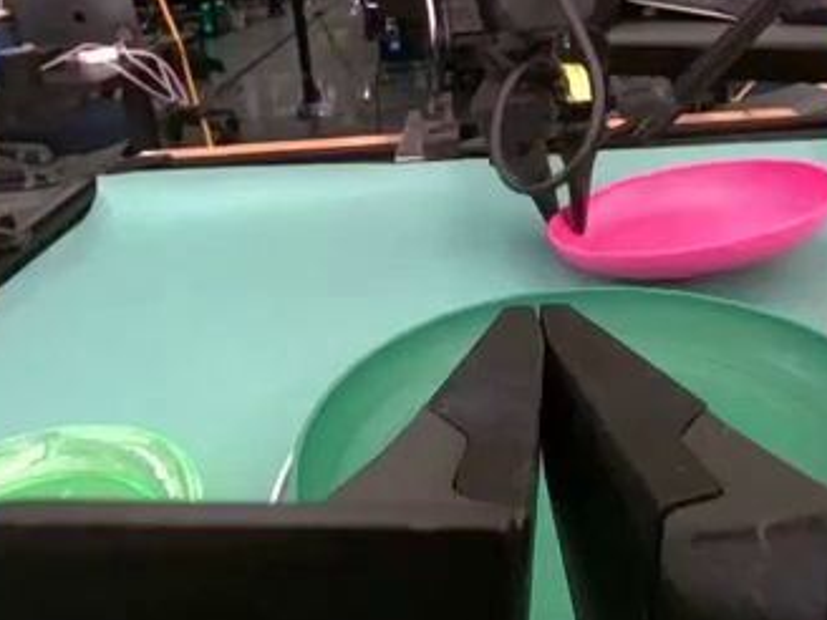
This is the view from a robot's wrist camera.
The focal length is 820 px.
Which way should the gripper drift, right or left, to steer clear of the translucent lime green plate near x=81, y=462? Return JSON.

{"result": "right"}

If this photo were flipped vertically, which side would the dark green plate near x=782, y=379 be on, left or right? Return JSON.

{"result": "right"}

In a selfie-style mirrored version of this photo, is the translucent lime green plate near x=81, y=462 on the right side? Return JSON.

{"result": "yes"}

